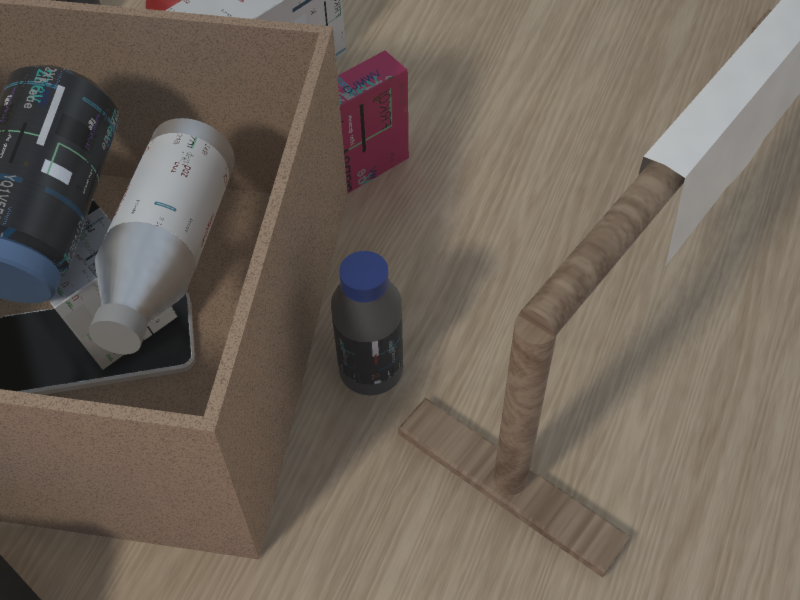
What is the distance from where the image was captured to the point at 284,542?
64.3 centimetres

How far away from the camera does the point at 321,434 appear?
686mm

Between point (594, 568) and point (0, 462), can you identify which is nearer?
point (0, 462)

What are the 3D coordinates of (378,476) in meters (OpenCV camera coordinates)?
(-0.014, 0.115, 0.668)

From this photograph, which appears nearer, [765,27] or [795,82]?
[765,27]

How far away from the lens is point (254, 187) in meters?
0.803

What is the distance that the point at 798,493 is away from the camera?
656 mm

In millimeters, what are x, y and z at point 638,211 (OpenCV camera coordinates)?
(125, -47, 537)

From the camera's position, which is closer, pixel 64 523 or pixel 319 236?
pixel 64 523

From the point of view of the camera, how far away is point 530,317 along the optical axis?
1.659 feet

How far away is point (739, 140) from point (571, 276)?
17.3 cm

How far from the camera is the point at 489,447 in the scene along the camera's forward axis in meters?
0.665

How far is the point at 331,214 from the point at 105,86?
0.612 feet

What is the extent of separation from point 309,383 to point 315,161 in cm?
15.5

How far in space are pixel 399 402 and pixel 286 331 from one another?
107 mm

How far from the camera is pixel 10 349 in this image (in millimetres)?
716

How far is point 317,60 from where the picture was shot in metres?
0.649

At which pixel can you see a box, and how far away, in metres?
(373, 118), 0.764 metres
